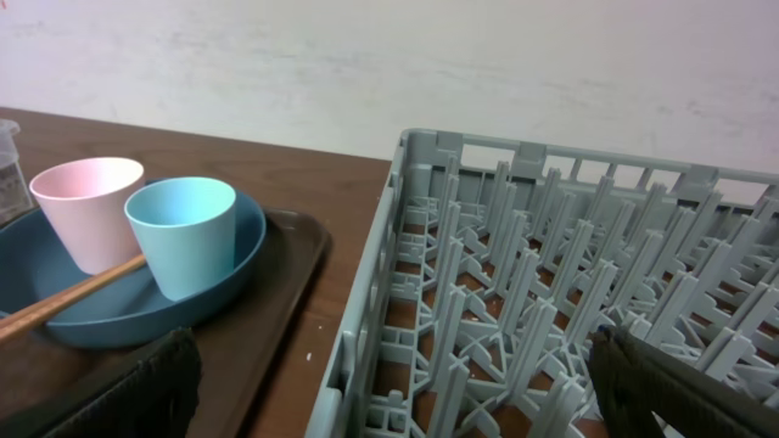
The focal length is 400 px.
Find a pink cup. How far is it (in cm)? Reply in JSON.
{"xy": [99, 242], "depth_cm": 31.1}
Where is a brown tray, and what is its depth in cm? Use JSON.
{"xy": [239, 336], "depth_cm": 30.3}
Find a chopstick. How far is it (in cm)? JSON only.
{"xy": [33, 315], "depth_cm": 22.9}
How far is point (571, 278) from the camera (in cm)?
33.8
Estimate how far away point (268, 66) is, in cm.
58.0
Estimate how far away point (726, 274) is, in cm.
41.0
